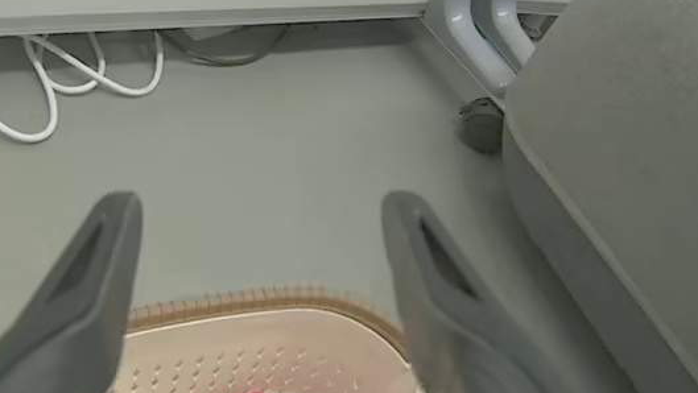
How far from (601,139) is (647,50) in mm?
73

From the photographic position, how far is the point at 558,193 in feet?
1.81

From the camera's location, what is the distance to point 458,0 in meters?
0.78

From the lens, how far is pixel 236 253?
1.832 ft

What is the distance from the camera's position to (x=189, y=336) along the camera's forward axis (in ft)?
1.14

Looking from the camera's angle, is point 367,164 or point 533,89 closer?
point 533,89

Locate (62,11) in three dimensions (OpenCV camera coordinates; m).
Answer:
(-0.264, -0.171, 0.561)

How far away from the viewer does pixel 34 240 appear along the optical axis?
0.50 m

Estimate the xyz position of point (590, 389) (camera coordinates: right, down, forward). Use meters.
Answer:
(0.208, 0.168, 0.589)

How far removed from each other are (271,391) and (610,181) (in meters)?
0.30

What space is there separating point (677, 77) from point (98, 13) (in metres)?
0.48

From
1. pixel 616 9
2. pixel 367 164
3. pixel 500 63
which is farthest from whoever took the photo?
pixel 500 63

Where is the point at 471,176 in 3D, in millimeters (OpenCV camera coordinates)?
(133, -23, 728)

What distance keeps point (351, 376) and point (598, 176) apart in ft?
0.85

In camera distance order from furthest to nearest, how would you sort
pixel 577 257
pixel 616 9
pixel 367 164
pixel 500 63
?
pixel 500 63
pixel 367 164
pixel 577 257
pixel 616 9

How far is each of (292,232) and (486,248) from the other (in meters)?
0.20

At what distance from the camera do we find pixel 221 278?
1.757 ft

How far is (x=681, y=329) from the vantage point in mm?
470

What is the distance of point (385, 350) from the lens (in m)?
0.37

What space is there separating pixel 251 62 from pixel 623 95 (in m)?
0.41

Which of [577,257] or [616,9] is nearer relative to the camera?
[616,9]

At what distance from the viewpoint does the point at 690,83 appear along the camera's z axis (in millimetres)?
446
